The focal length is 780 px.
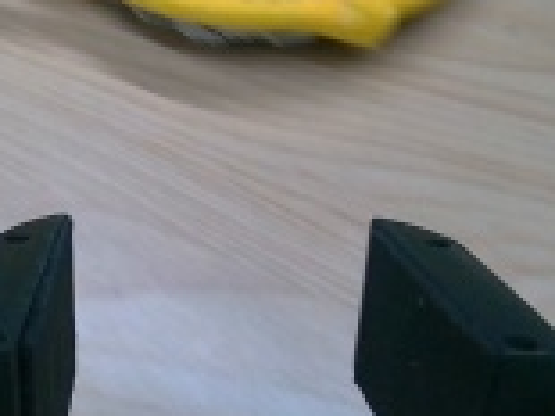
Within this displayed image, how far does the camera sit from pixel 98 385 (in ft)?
0.492

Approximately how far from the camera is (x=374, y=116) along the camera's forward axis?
200 millimetres

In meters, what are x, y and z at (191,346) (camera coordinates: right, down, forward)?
(-0.018, 0.028, 0.157)

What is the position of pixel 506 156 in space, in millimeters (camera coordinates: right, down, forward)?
(53, -12, 196)

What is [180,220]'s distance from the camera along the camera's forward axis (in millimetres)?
176

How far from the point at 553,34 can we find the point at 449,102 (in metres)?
0.040

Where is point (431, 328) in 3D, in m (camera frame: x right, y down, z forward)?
(0.017, 0.014, 0.090)

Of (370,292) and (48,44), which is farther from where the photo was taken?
(48,44)

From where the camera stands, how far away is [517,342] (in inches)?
3.15

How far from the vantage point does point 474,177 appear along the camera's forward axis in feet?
0.626

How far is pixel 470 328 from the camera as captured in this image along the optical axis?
8.2 cm

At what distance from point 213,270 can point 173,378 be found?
0.087ft

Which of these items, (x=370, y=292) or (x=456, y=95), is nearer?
(x=370, y=292)

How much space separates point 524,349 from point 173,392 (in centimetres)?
8.8

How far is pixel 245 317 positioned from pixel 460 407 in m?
0.083

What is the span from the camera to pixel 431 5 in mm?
204

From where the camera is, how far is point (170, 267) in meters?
0.168

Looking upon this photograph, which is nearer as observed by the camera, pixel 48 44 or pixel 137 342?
pixel 137 342

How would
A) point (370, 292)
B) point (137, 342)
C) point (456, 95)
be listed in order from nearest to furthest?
point (370, 292) < point (137, 342) < point (456, 95)

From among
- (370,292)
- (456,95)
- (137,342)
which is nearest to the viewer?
(370,292)

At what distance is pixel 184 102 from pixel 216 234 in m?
0.041

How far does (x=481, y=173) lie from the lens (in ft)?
0.628

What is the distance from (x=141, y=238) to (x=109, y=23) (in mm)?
73
